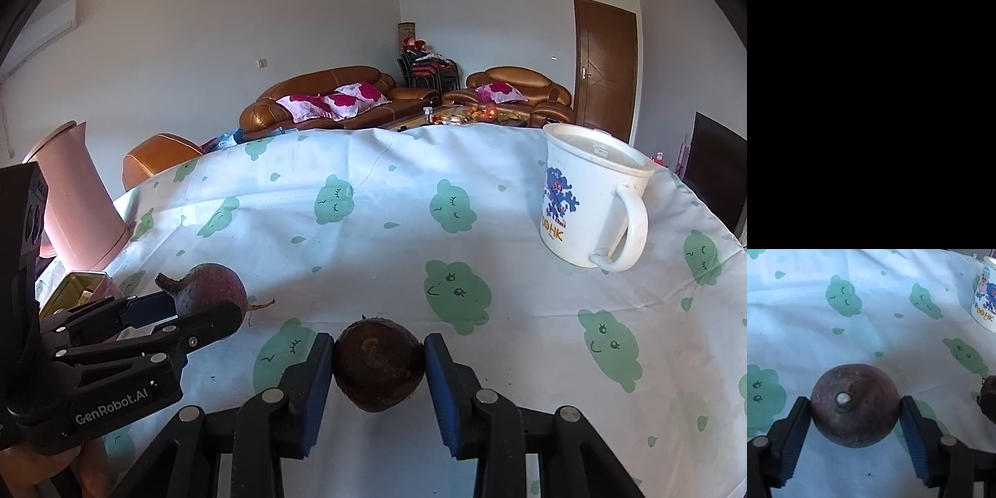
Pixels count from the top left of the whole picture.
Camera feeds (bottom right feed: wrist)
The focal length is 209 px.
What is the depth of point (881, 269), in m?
0.28
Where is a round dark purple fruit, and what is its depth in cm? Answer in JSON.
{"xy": [855, 405], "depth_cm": 9.7}
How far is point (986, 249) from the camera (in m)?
2.27
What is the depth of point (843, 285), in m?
0.27
